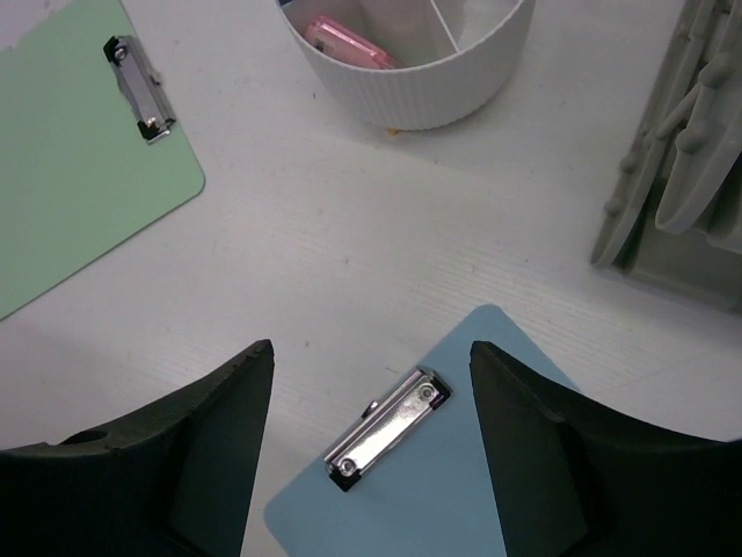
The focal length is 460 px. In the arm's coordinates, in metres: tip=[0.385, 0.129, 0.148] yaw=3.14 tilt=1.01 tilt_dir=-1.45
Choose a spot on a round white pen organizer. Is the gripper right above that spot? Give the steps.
Round white pen organizer: pixel (446, 40)
Going straight down, the gripper lands at: (420, 353)
Error right in the image ≈ 0.028 m
Error up in the image ≈ 0.158 m
Image right, in the arm's axes = (cos(yaw), sin(yaw)) = (cos(3.14), sin(3.14)) = (-1.000, 0.002)
Image up, in the arm's axes = (-sin(yaw), cos(yaw)) = (-0.002, -1.000)
Move = error right · image right + error up · image up = 0.028 · (-1.000, 0.002) + 0.158 · (-0.002, -1.000) = (-0.028, -0.158) m
Target = tip + move = (0.385, 0.129) + (-0.028, -0.158) = (0.357, -0.029) m
Distance to move = √((-0.028)² + (-0.158)²) = 0.160 m
Lined up (within 0.02 m)? 0.160 ≥ 0.02, so no
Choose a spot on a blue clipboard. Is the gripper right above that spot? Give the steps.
Blue clipboard: pixel (423, 504)
Going straight down, the gripper lands at: (420, 353)
Error right in the image ≈ -0.001 m
Error up in the image ≈ -0.095 m
Image right, in the arm's axes = (cos(yaw), sin(yaw)) = (cos(3.14), sin(3.14)) = (-1.000, 0.002)
Image up, in the arm's axes = (-sin(yaw), cos(yaw)) = (-0.002, -1.000)
Move = error right · image right + error up · image up = -0.001 · (-1.000, 0.002) + (-0.095) · (-0.002, -1.000) = (0.001, 0.095) m
Target = tip + move = (0.385, 0.129) + (0.001, 0.095) = (0.386, 0.224) m
Distance to move = √(0.001² + 0.095²) = 0.095 m
Lined up (within 0.02 m)? 0.095 ≥ 0.02, so no
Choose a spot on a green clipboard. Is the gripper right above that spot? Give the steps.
Green clipboard: pixel (84, 182)
Going straight down, the gripper lands at: (420, 353)
Error right in the image ≈ -0.271 m
Error up in the image ≈ 0.143 m
Image right, in the arm's axes = (cos(yaw), sin(yaw)) = (cos(3.14), sin(3.14)) = (-1.000, 0.002)
Image up, in the arm's axes = (-sin(yaw), cos(yaw)) = (-0.002, -1.000)
Move = error right · image right + error up · image up = -0.271 · (-1.000, 0.002) + 0.143 · (-0.002, -1.000) = (0.271, -0.144) m
Target = tip + move = (0.385, 0.129) + (0.271, -0.144) = (0.656, -0.015) m
Distance to move = √(0.271² + (-0.144)²) = 0.307 m
Lined up (within 0.02 m)? 0.307 ≥ 0.02, so no
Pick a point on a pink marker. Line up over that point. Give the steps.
Pink marker: pixel (326, 34)
Going straight down, the gripper lands at: (420, 353)
Error right in the image ≈ -0.039 m
Error up in the image ≈ 0.180 m
Image right, in the arm's axes = (cos(yaw), sin(yaw)) = (cos(3.14), sin(3.14)) = (-1.000, 0.002)
Image up, in the arm's axes = (-sin(yaw), cos(yaw)) = (-0.002, -1.000)
Move = error right · image right + error up · image up = -0.039 · (-1.000, 0.002) + 0.180 · (-0.002, -1.000) = (0.039, -0.180) m
Target = tip + move = (0.385, 0.129) + (0.039, -0.180) = (0.424, -0.051) m
Distance to move = √(0.039² + (-0.180)²) = 0.184 m
Already lined up (within 0.02 m)? 0.184 ≥ 0.02, so no
